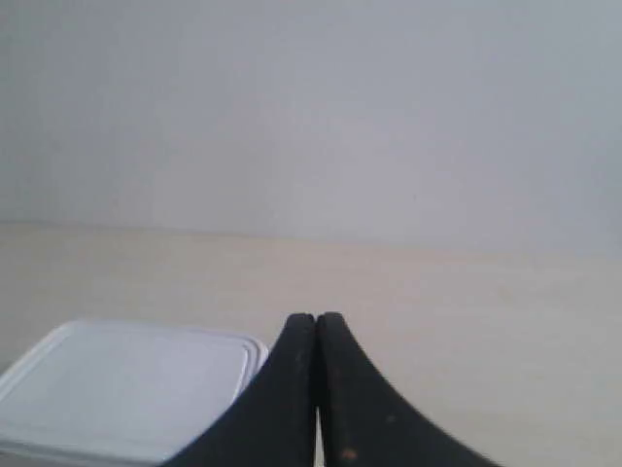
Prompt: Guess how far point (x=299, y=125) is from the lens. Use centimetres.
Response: 62.7 cm

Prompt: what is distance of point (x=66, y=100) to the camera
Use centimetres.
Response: 63.1 cm

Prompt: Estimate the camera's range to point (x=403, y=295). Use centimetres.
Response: 56.3 cm

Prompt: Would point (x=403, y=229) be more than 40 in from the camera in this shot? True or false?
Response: False

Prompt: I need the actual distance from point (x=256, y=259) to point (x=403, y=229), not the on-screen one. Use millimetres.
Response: 212 mm

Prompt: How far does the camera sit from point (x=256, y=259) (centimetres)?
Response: 63.0 cm

